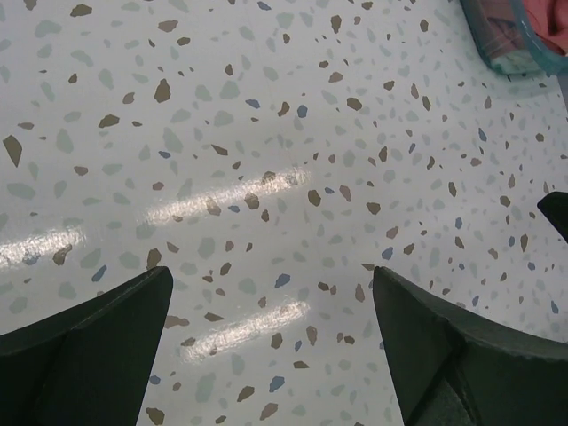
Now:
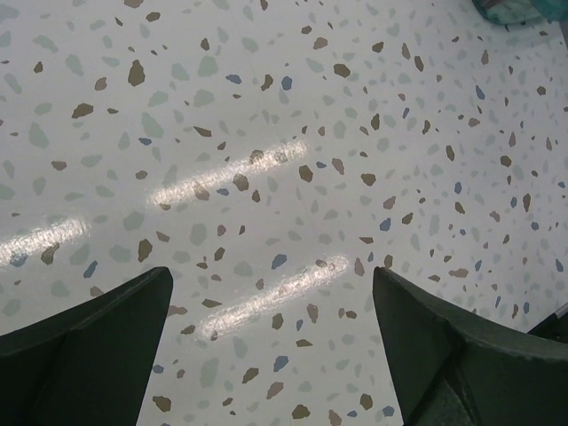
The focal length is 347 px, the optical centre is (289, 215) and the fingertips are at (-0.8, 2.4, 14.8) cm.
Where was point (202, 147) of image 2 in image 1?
[217, 164]
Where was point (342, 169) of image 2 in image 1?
[349, 197]
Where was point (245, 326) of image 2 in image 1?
[245, 342]
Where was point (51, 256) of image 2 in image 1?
[63, 258]
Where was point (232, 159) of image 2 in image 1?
[245, 178]
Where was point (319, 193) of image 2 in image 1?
[325, 218]
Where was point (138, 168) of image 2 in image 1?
[155, 179]
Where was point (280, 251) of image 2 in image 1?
[284, 271]
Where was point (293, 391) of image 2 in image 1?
[287, 414]
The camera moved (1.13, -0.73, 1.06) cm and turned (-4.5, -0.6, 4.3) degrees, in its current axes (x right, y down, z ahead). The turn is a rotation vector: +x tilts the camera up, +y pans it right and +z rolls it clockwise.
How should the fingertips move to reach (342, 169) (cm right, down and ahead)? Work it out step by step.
Match in image 1: (349, 197)
Lens distortion: small
With the camera's turn undone = (349, 197) rotated by (4.5, 0.6, -4.3) degrees = (351, 165)
Shift in x = 351 - 342 = 9 px, too small to triangulate
Depth by eye: about 38.6 cm
Right of the camera = (x - centre x) * depth / focal length = (342 - 289) * 38.6 / 347 = 5.9 cm
Down from the camera = (y - centre y) * depth / focal length = (169 - 215) * 38.6 / 347 = -5.1 cm
Offset = (right, down, depth) - fingertips = (5.9, -5.1, 38.6) - (-0.8, 2.4, 14.8) = (6.7, -7.5, 23.8) cm
Between the fingers? no
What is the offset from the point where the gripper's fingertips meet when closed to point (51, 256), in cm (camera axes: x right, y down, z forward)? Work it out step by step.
Match in image 1: (63, 258)
Lens distortion: small
With the camera's turn undone = (63, 258) rotated by (4.5, 0.6, -4.3) degrees = (73, 247)
Shift in x = 73 - 51 = 22 px
Pixels from centre = 73 - 289 = -216 px
Depth = (focal length * move right - pixels from centre * move ahead) / shift = (347 * 1.13 - (-216) * 1.06) / 22 = (392.11 - (-228.96)) / 22 = 621.07 / 22 = 28.2 cm
Right of the camera: about -19.6 cm
Down from the camera: about 3.4 cm
Offset = (right, down, depth) - fingertips = (-19.6, 3.4, 28.2) - (-0.8, 2.4, 14.8) = (-18.8, 1.0, 13.4) cm
Between the fingers? no
